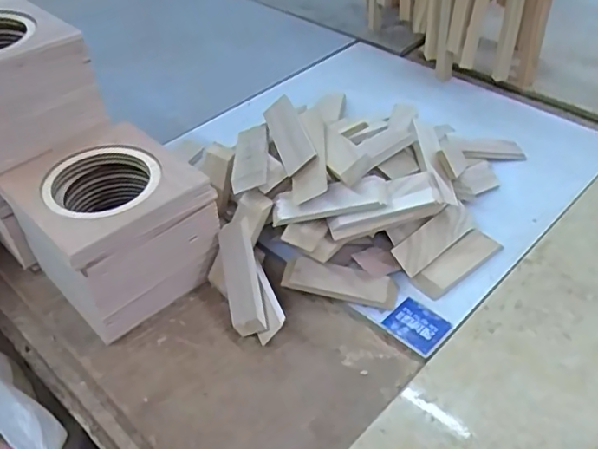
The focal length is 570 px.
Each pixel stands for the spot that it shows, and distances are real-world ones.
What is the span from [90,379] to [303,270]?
0.20m

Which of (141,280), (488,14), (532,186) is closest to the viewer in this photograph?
(141,280)

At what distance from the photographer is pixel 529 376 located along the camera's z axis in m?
0.44

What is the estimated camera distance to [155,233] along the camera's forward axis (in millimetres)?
448

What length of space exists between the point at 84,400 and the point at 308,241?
22.5 centimetres

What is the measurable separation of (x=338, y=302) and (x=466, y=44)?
39.9 centimetres

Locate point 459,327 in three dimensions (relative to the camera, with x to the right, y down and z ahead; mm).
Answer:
(133, 85, 473)

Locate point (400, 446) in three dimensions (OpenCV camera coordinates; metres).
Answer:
(0.071, 0.154, 0.397)

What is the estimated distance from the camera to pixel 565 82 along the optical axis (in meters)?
0.74

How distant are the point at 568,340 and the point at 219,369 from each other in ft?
0.92

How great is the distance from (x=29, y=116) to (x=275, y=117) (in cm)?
21.3

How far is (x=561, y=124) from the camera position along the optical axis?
699mm

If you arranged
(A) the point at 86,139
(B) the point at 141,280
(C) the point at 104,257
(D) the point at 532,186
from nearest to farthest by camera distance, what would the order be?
(C) the point at 104,257
(B) the point at 141,280
(A) the point at 86,139
(D) the point at 532,186

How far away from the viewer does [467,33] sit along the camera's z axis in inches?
27.59

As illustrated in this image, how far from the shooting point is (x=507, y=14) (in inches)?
26.66

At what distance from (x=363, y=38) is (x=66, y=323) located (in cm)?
60.7

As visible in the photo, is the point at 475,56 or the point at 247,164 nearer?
the point at 247,164

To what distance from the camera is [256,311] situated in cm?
46.3

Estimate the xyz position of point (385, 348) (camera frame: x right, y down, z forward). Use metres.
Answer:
(0.070, 0.101, 0.466)

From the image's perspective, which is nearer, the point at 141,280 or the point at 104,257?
the point at 104,257

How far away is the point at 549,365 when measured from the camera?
444mm

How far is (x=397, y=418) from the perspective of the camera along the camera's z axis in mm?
415
